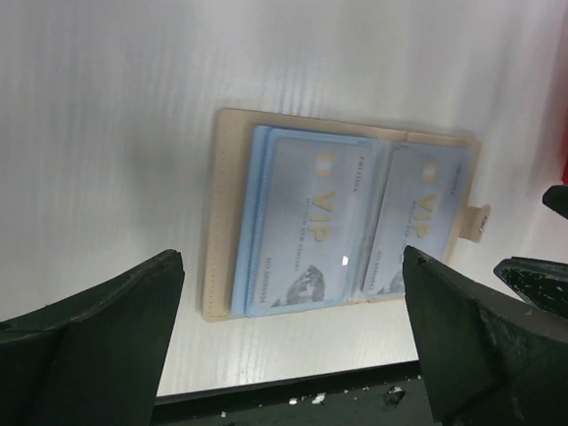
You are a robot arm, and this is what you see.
<question>What's the depth to the surface at (123, 381), in meters? Use a full sentence.</question>
<answer>The camera sees the surface at (123, 381) at a depth of 0.098 metres.</answer>
<question>The surface at (295, 233) closer than the surface at (479, 329)?</question>
<answer>no</answer>
<question>The surface at (413, 63) is it farther from camera than the surface at (394, 389)?</question>
<answer>no</answer>
<question>Say how far the surface at (413, 63) is from the surface at (123, 381). In meters, please. Use a full sentence.</question>
<answer>As the crow flies, the surface at (413, 63) to the surface at (123, 381) is 0.187 metres.</answer>
<question>does the surface at (9, 199) sit further than 0.085 metres away from the lens</question>
<answer>yes</answer>
<question>Distance from camera to the surface at (187, 142): does it exceed 0.07 metres?</question>
<answer>yes</answer>
